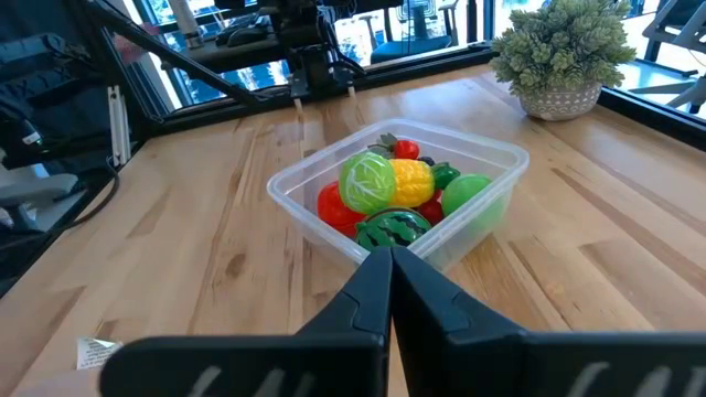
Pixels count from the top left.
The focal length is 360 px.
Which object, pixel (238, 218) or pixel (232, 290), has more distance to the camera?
Farther: pixel (238, 218)
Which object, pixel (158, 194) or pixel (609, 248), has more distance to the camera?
Farther: pixel (158, 194)
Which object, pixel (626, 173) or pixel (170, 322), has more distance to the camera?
Farther: pixel (626, 173)
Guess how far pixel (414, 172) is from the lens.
Close to 330 millimetres.
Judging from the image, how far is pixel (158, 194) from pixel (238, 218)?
~184 millimetres
